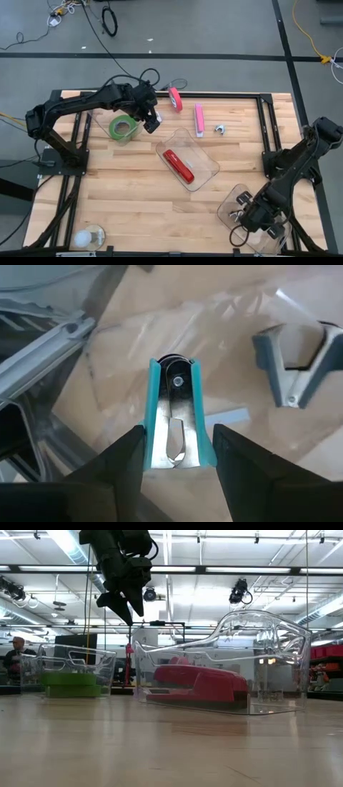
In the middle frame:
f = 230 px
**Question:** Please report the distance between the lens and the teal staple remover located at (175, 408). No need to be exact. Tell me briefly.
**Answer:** I'd say 10 cm.

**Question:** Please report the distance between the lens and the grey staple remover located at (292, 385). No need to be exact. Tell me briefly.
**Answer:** I'd say 15 cm.

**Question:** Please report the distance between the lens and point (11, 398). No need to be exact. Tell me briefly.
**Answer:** I'd say 16 cm.

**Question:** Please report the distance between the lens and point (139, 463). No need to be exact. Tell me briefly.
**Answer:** I'd say 9 cm.

